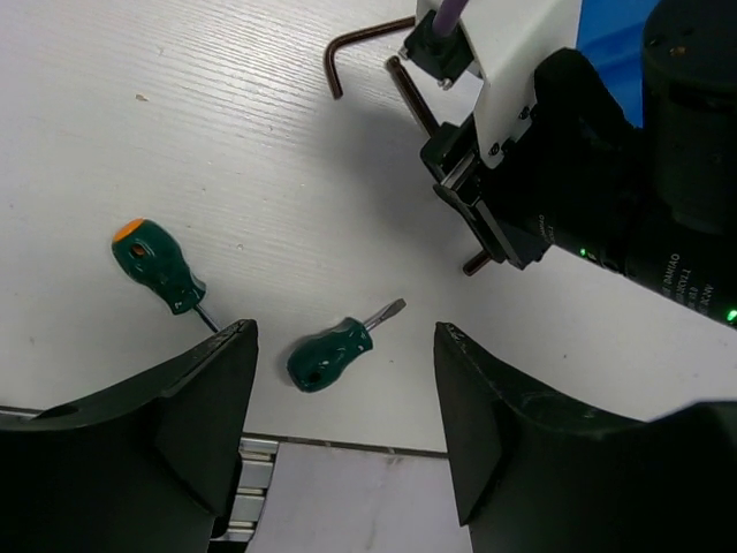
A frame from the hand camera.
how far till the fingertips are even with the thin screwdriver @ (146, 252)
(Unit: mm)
93
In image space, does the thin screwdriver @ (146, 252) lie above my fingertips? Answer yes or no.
yes
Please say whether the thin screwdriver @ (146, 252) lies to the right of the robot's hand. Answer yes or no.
no
